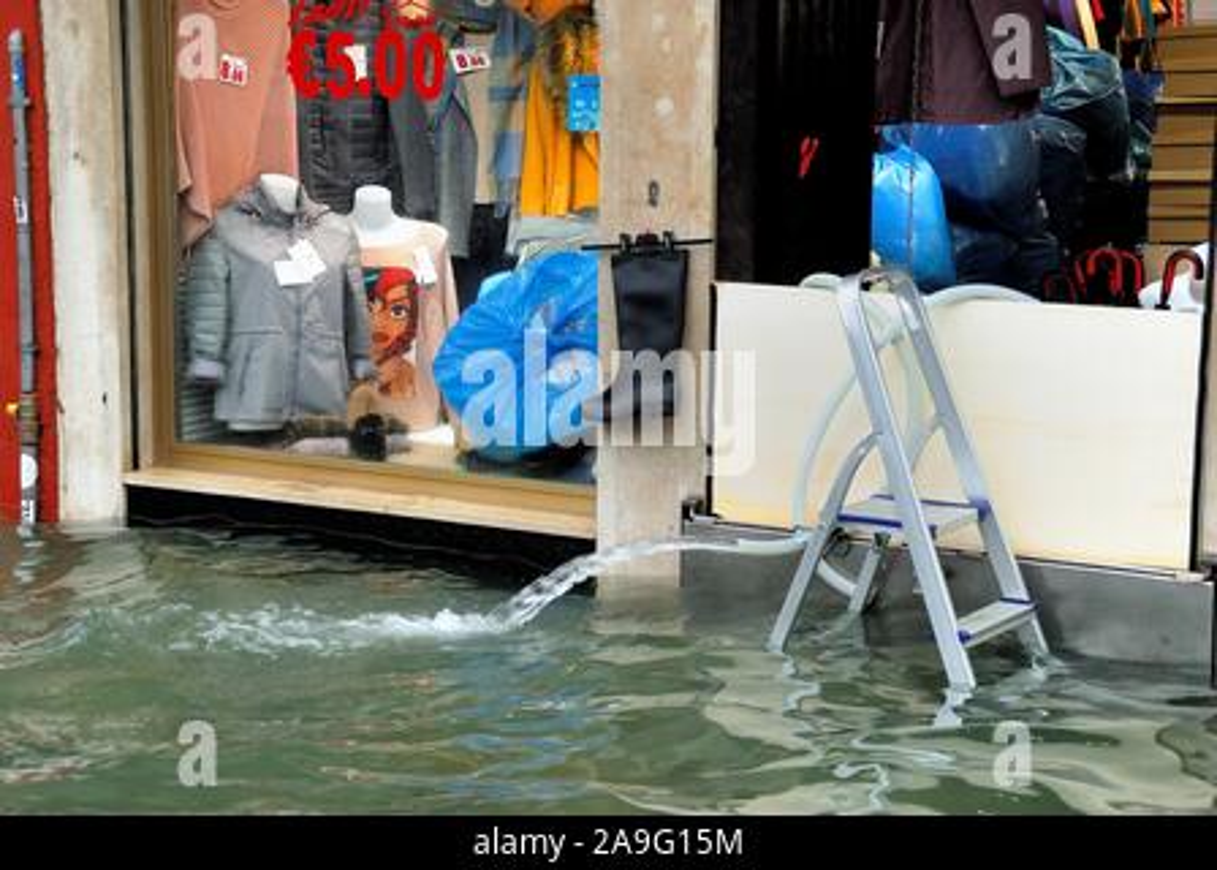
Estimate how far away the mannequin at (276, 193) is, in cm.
1568.7
